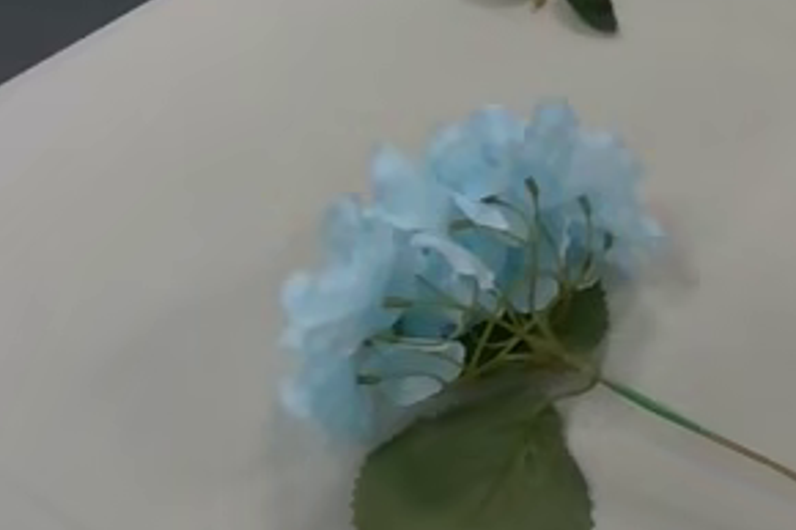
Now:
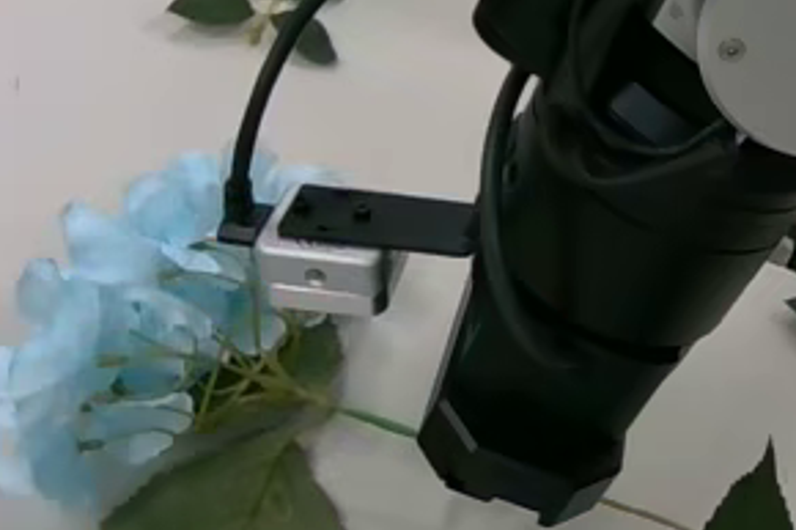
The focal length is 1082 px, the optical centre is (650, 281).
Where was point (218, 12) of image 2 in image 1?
out of view
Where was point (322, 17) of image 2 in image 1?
out of view
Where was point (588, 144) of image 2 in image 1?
moved
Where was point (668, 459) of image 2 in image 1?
out of view
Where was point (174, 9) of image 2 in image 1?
out of view
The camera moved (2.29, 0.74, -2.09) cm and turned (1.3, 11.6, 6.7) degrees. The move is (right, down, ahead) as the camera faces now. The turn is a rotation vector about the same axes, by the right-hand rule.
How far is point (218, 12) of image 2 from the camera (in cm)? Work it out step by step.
Same point in image 1: out of view, so can't triangulate
Estimated depth ≈ 59.4 cm
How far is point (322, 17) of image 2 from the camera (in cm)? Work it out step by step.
Same point in image 1: out of view, so can't triangulate
Estimated depth ≈ 62.4 cm
